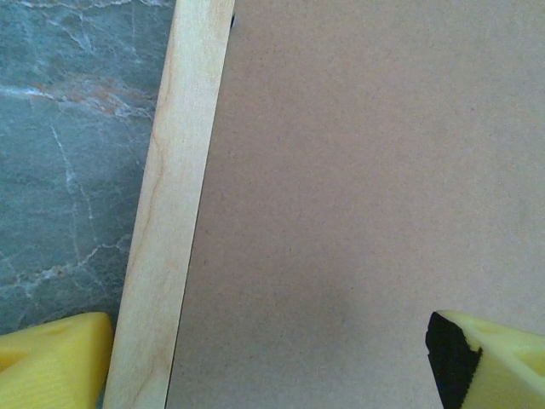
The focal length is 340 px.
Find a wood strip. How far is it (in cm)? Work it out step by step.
Pixel: (146, 332)
Endpoints: (140, 199), (197, 209)
Apparent size = sqrt((197 - 140)^2 + (209 - 199)^2) = 58 px
Actual size ≈ 1.4 cm
Distance = focal length * actual size / apparent size = 340 * 1.4 / 58 = 8.2 cm
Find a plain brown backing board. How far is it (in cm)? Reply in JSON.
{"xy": [373, 199], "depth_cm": 12.8}
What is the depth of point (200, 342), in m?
0.103
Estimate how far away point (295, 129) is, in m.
0.116
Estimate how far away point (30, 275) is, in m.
0.088
